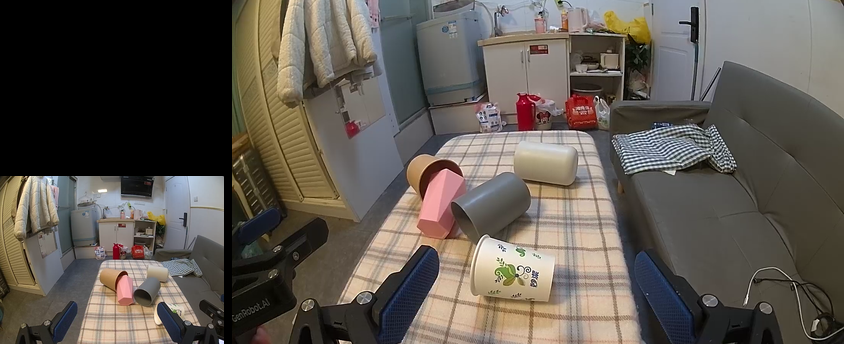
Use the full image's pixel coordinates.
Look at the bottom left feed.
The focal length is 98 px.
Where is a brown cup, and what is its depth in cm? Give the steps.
Position in the image: (112, 277)
Edges: (105, 286), (117, 269)
Apparent size = sqrt((117 - 105)^2 + (286 - 269)^2) = 21 px
Real size: about 8.1 cm
Depth = focal length * real size / apparent size = 98 * 8.1 / 21 = 37.8 cm
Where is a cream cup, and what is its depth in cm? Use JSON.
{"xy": [157, 273], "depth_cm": 40.8}
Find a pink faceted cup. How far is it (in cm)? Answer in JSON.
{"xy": [124, 291], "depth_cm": 31.4}
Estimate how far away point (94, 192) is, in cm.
165.1
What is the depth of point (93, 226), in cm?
171.1
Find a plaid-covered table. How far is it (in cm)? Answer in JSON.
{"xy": [117, 332], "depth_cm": 23.9}
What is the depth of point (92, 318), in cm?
27.9
